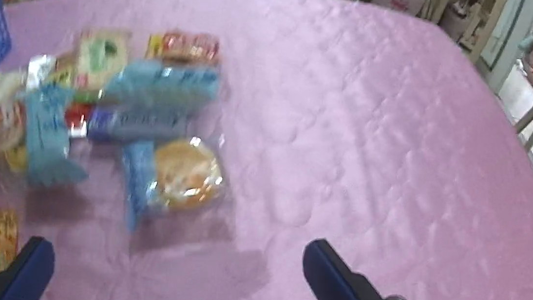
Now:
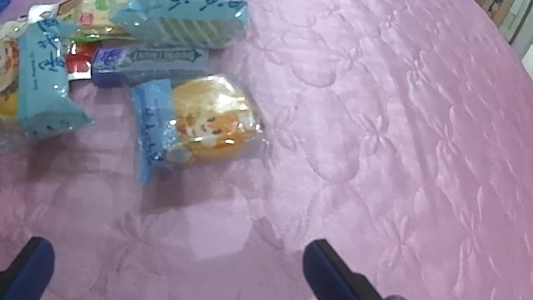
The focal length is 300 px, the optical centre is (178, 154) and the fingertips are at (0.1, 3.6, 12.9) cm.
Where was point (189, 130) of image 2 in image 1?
[167, 187]
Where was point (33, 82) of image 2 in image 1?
[40, 142]
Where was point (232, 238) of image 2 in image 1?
[202, 273]
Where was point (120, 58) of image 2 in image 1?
[112, 120]
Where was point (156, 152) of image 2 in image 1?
[141, 205]
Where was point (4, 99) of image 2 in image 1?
[14, 153]
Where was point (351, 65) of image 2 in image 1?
[314, 120]
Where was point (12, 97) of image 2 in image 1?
[21, 152]
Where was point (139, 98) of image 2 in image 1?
[127, 157]
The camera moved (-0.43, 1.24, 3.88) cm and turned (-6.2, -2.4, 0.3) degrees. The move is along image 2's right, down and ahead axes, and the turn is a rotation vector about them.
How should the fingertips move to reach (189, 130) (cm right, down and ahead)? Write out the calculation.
In image 1: (167, 187)
Lens distortion: small
With the camera's turn undone = (167, 187) rotated by (6.2, 2.4, -0.3) degrees = (180, 154)
Disparity in y = 154 - 130 = 24 px
Pixels from centre = 154 - 154 = 0 px
Depth = (focal length · move down - pixels from centre · move ahead) / disparity = (300 · 1.24 - 0 · 3.88) / 24 = (372 - 0) / 24 = 372 / 24 = 15.5 cm
Right of the camera = (x - centre x) · depth / focal length = (189 - 178) · 15.5 / 300 = 0.6 cm
Down from the camera = (y - centre y) · depth / focal length = (130 - 154) · 15.5 / 300 = -1.2 cm
From the fingertips = (right, down, depth) - fingertips = (0.6, -1.2, 15.5) - (0.1, 3.6, 12.9) = (0.5, -4.8, 2.6) cm
Would the fingertips close on that exact spot? no
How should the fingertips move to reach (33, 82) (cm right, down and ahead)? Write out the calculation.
In image 1: (40, 142)
Lens distortion: too large to triangulate
Depth by eye ≈ 16.0 cm
Right of the camera ≈ -8.6 cm
Down from the camera ≈ -4.3 cm
From the fingertips = (right, down, depth) - fingertips = (-8.6, -4.3, 16.0) - (0.1, 3.6, 12.9) = (-8.7, -7.9, 3.1) cm
Would the fingertips close on that exact spot? no
